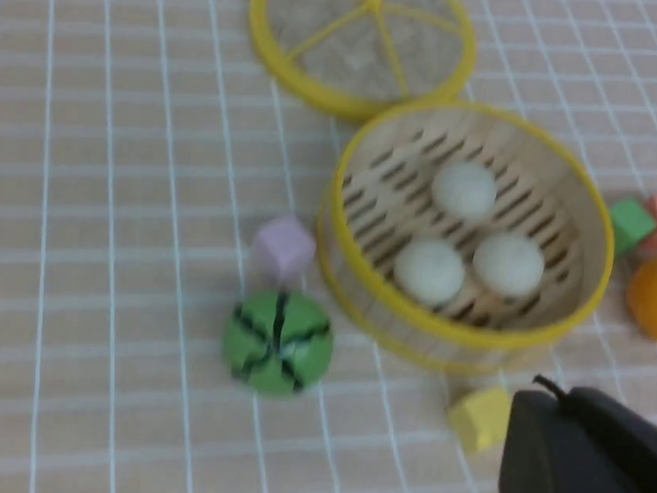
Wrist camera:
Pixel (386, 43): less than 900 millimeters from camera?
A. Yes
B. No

A. Yes

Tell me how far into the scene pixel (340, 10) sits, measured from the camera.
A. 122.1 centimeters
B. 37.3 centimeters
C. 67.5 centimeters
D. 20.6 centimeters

C. 67.5 centimeters

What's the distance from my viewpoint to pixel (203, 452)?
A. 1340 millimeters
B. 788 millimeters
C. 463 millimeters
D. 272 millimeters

C. 463 millimeters

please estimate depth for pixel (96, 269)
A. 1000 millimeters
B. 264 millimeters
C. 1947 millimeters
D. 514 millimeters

D. 514 millimeters

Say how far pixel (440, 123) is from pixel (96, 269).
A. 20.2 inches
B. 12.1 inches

B. 12.1 inches

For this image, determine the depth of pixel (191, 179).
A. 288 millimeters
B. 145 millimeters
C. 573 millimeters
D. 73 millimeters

C. 573 millimeters

